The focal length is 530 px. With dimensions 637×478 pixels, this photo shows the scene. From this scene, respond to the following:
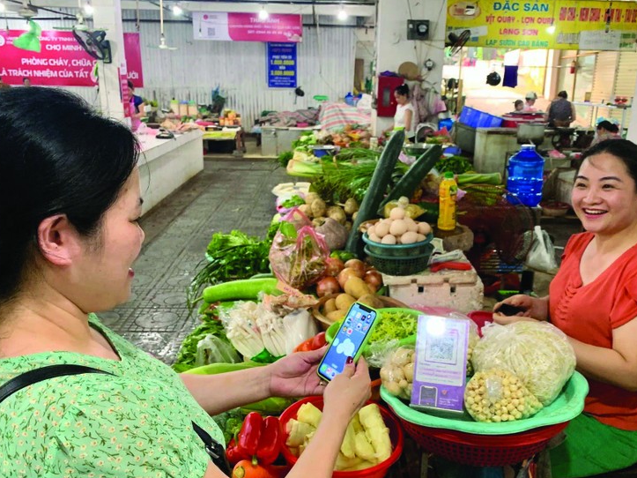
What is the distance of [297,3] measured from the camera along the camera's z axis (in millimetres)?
13004

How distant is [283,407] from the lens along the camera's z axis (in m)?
2.19

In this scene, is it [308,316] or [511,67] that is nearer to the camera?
[308,316]

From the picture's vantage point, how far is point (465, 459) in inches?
55.6

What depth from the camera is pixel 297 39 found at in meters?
14.8

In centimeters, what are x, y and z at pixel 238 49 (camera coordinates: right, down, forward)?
(-259, -613, 1741)

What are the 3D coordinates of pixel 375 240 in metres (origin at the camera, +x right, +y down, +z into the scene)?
(0.32, 0.01, 2.88)

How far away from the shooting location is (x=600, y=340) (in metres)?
1.88

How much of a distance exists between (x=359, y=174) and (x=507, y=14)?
6.43 metres

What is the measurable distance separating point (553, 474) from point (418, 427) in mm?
879

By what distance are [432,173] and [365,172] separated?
0.66m

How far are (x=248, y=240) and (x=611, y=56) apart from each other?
1542 cm

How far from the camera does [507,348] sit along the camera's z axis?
4.88 feet

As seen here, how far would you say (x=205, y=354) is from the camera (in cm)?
274

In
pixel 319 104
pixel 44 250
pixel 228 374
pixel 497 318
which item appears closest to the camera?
pixel 44 250

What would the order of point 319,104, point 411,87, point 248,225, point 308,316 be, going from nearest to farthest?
1. point 308,316
2. point 248,225
3. point 411,87
4. point 319,104

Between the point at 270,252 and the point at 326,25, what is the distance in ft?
51.3

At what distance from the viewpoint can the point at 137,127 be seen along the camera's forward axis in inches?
403

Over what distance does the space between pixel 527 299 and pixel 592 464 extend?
69cm

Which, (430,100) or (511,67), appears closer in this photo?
(430,100)

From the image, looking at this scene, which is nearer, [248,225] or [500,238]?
[500,238]

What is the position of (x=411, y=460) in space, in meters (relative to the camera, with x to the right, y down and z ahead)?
(0.36, 0.86, 1.99)

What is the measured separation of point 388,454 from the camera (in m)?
1.59
